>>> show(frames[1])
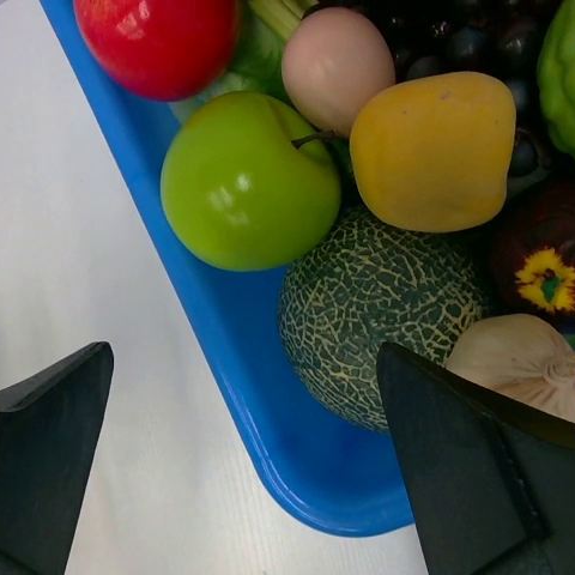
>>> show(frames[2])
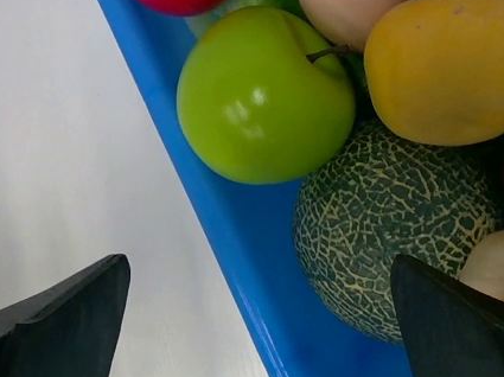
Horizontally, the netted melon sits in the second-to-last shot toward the right.
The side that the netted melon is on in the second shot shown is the right.
